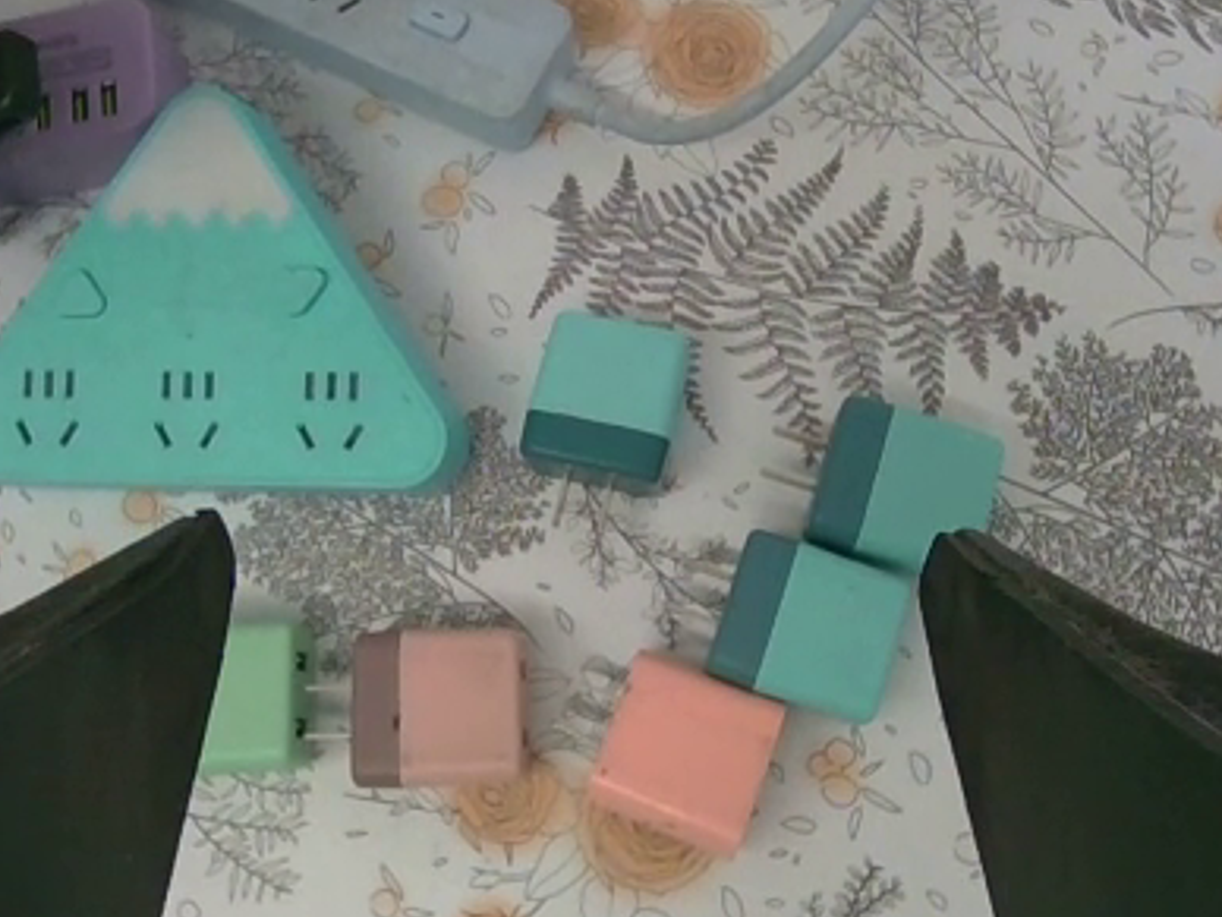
<question>If every pixel's x is replaced by image width minus x, does the teal plug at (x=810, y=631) then sit to the left or right of the purple power strip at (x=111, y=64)?</question>
<answer>left</answer>
<question>If the purple power strip were pushed to the left in the image, would it end up nearer the photo's centre?</question>
<answer>no</answer>
<question>With sorted(objs, key=lambda o: o.x), would the teal triangular socket appear before or after a detection at the image's centre column?</question>
<answer>before</answer>
<question>Suppose the teal triangular socket is to be moved into the teal plug's column of the photo. Is the needed shift toward the right?</question>
<answer>yes</answer>
